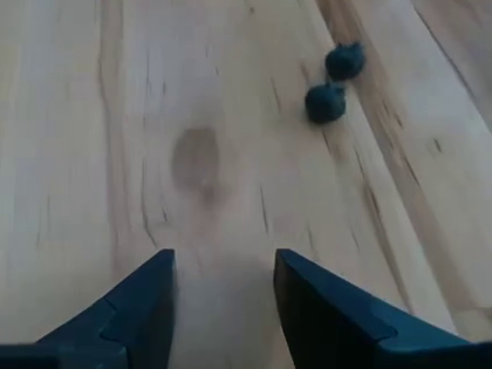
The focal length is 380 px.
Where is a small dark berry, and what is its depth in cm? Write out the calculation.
Position in the image: (346, 59)
Edge pixels: (325, 64), (365, 59)
Size in the image = sqrt((365 - 325)^2 + (64 - 59)^2) = 40 px
Actual size: about 1.4 cm
Distance from the camera = focal length * actual size / size in the image = 380 * 1.4 / 40 = 13.3 cm
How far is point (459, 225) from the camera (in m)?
0.12
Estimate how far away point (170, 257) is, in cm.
9.9
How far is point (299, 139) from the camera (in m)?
0.14
